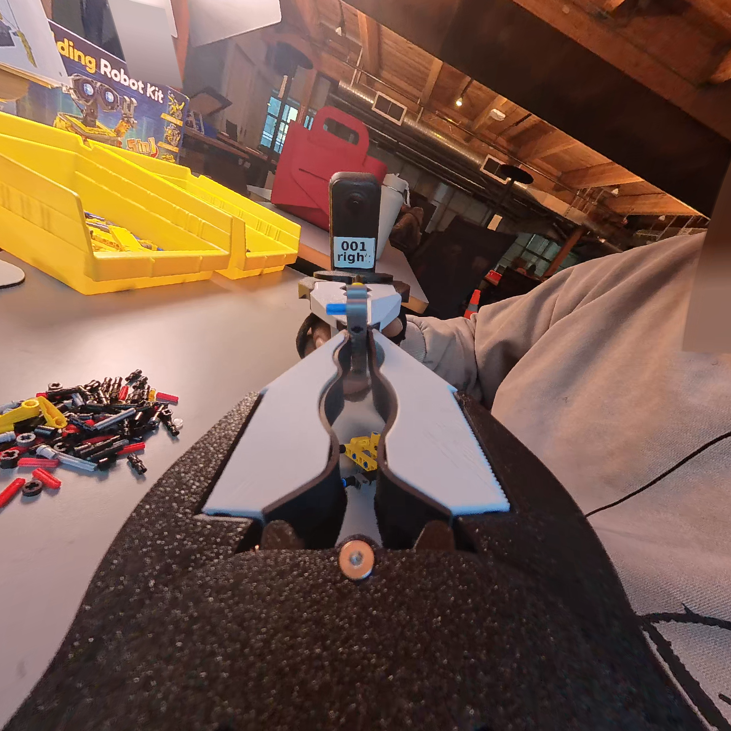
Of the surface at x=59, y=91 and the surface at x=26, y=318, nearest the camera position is the surface at x=26, y=318.
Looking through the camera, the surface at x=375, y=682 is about 4 cm away.
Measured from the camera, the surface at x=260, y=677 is 4 cm away.
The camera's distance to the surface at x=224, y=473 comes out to 7 cm.
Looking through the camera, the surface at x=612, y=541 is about 20 cm away.
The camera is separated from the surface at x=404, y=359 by 11 cm.
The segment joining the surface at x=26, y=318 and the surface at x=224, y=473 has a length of 33 cm.
